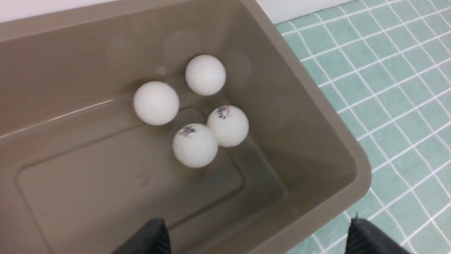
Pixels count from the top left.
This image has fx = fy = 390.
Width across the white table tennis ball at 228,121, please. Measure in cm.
About 3.4 centimeters.

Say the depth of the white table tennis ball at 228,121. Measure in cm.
I'd say 36.1 centimeters.

